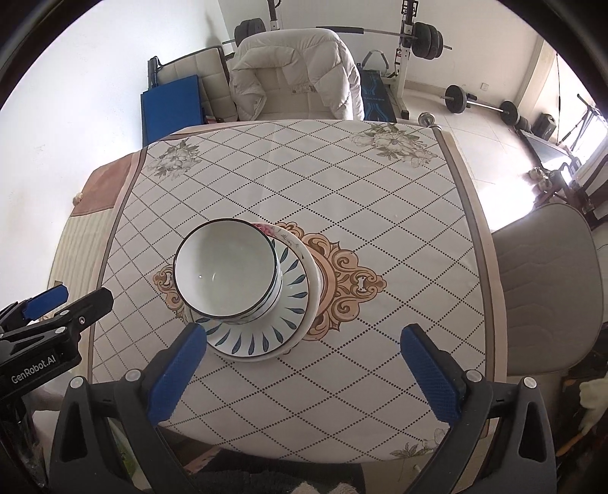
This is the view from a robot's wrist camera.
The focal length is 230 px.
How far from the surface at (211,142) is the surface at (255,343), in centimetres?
~47.9cm
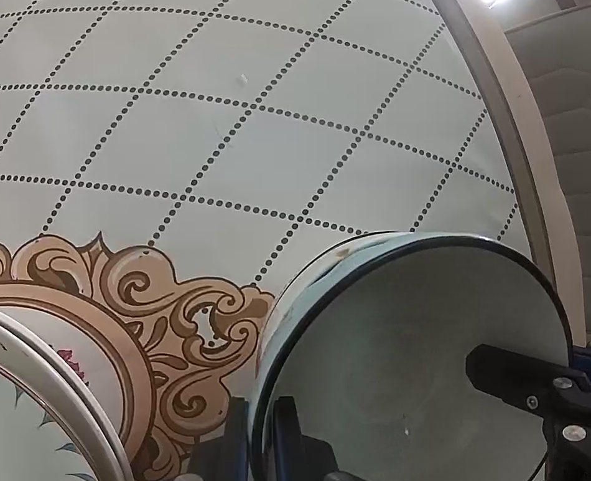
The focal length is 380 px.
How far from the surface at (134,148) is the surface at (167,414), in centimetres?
~14.7cm
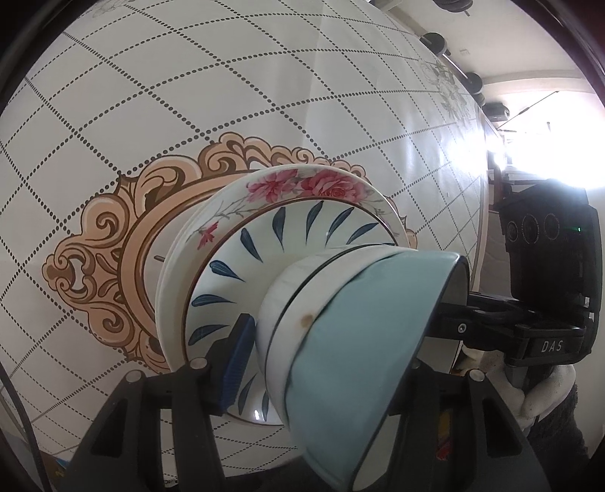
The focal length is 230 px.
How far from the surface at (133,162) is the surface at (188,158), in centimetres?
~4.0cm
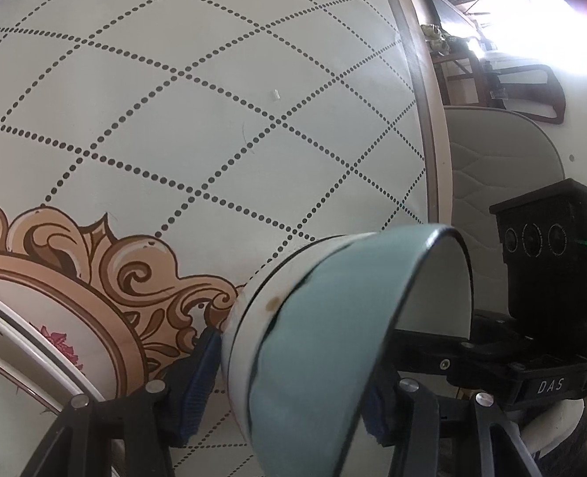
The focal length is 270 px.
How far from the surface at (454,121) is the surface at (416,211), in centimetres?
~28.4cm
